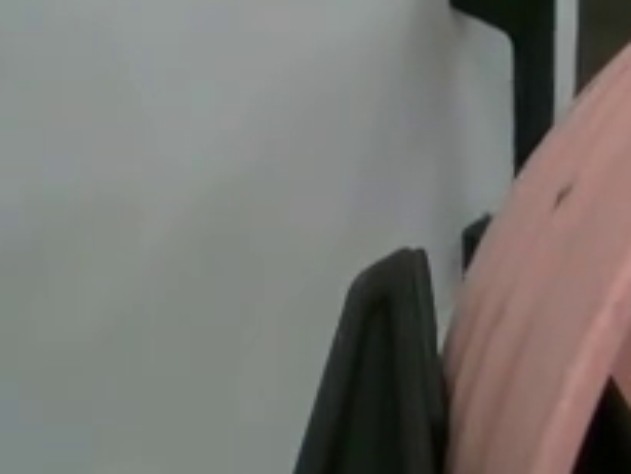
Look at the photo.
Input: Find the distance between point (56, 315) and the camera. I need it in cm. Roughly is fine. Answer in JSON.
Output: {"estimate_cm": 22}
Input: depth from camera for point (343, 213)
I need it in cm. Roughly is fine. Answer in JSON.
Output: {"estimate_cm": 26}
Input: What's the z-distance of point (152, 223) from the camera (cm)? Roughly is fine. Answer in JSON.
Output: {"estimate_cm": 22}
